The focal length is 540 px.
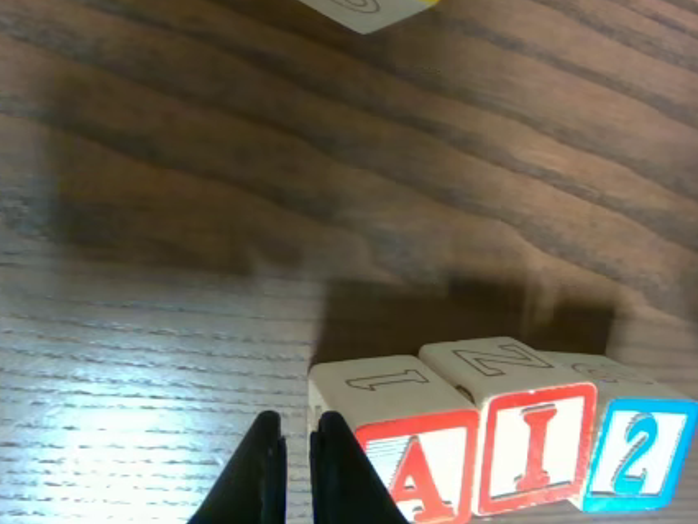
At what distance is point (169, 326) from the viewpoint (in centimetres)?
11.7

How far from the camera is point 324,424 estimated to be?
87 millimetres

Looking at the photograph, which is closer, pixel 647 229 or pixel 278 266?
pixel 278 266

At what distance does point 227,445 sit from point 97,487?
0.031 metres

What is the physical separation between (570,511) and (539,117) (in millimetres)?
124

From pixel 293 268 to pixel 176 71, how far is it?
5.0cm

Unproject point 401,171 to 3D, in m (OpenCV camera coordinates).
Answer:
(0.012, -0.022, 0.130)

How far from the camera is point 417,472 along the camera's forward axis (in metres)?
0.113

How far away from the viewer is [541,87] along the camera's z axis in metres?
0.139

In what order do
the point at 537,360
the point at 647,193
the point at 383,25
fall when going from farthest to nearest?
1. the point at 647,193
2. the point at 537,360
3. the point at 383,25

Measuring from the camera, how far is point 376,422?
4.29 inches

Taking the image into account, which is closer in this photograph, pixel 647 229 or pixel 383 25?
pixel 383 25

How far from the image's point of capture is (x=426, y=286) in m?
0.139

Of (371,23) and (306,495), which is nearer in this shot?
(371,23)

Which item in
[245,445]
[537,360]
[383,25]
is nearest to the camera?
[245,445]

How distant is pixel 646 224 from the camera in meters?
0.162

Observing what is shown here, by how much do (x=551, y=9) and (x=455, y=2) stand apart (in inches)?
1.04

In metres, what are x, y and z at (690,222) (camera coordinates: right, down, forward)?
(0.100, -0.012, 0.168)

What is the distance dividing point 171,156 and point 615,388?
116 millimetres

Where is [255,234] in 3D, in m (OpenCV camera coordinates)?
(-0.021, -0.006, 0.120)

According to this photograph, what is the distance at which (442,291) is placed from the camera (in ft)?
0.464

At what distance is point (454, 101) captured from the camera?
0.131 meters

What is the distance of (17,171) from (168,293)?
0.129 ft
